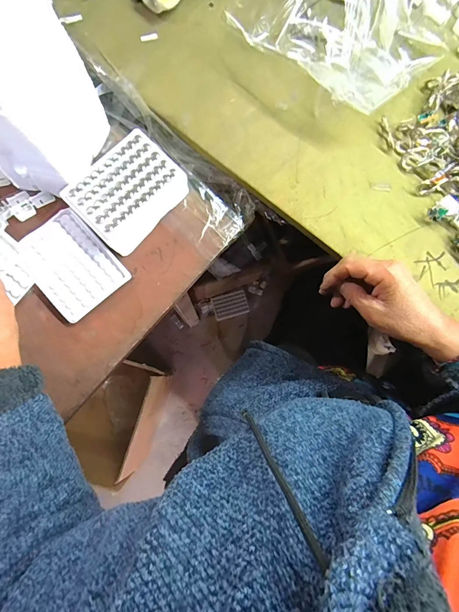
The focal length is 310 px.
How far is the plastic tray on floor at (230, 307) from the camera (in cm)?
112.1
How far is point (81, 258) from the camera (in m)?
0.39
